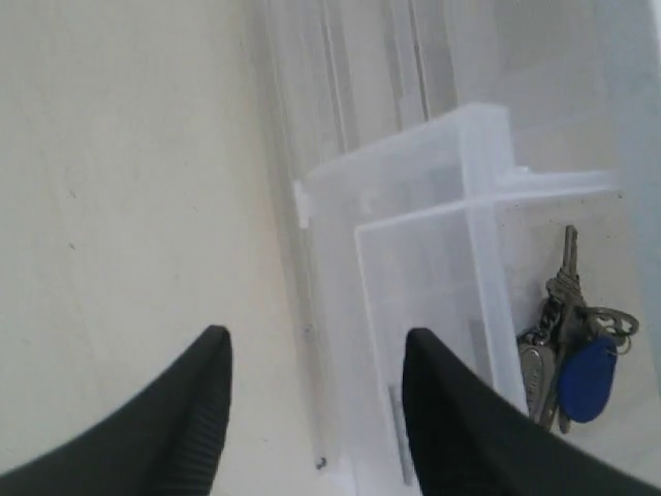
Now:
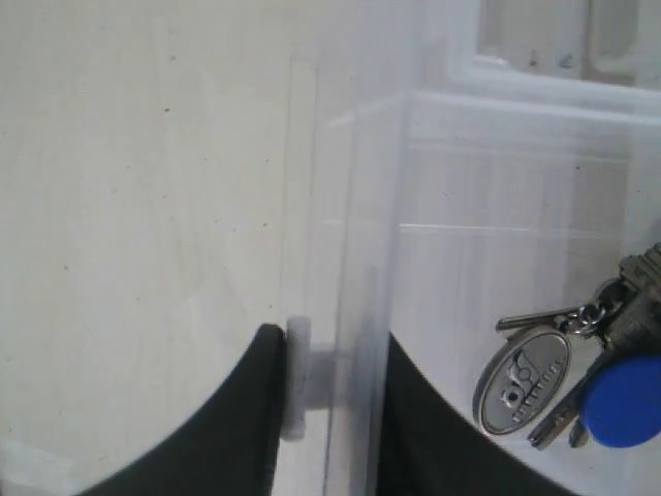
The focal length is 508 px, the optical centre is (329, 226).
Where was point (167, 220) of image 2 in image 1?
[92, 357]
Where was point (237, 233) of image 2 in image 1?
[165, 355]
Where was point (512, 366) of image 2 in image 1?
hidden
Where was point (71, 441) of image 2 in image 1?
out of view
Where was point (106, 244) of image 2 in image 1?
[29, 396]
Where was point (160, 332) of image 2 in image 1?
hidden
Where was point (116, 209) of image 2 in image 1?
[35, 357]
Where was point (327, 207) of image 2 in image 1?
[249, 311]
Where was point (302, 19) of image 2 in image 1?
[199, 148]
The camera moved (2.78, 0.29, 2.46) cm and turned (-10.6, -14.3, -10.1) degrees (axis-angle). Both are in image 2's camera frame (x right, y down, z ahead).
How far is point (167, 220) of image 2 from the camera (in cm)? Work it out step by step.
Same point in image 1: (92, 357)
Lens distortion: small
Corrected for the turn = (92, 357) rotated by (10.6, 14.3, 10.1) degrees = (227, 226)
Shift in x = 227 - 167 = 60 px
Pixels from centre = 227 - 329 = -102 px
Depth = (focal length · move right - pixels from centre · move ahead) / shift = (508 · 2.78 - (-102) · 2.46) / 60 = (1412.24 - (-250.92)) / 60 = 1663.16 / 60 = 27.7 cm
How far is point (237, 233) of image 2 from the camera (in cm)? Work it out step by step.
Same point in image 1: (165, 355)
Lens distortion: small
Corrected for the turn = (165, 355) rotated by (10.6, 14.3, 10.1) degrees = (289, 237)
Shift in x = 289 - 237 = 52 px
Pixels from centre = 289 - 329 = -40 px
Depth = (focal length · move right - pixels from centre · move ahead) / shift = (508 · 2.78 - (-40) · 2.46) / 52 = (1412.24 - (-98.4)) / 52 = 1510.64 / 52 = 29.1 cm
